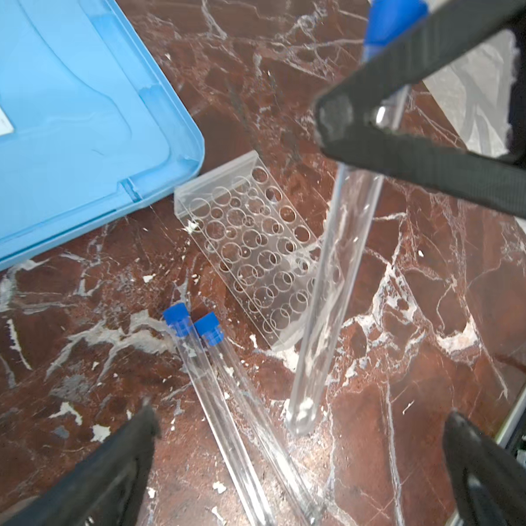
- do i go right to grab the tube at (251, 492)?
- no
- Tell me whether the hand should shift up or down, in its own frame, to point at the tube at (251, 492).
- Shift down.
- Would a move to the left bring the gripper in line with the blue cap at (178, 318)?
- yes
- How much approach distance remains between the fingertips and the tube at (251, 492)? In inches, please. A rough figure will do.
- 2 inches from the fingertips.
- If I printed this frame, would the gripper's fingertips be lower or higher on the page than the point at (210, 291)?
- The gripper's fingertips are lower in the frame.
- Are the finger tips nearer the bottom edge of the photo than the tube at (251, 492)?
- No.
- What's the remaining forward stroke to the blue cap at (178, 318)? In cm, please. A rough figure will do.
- 11 centimeters ahead.
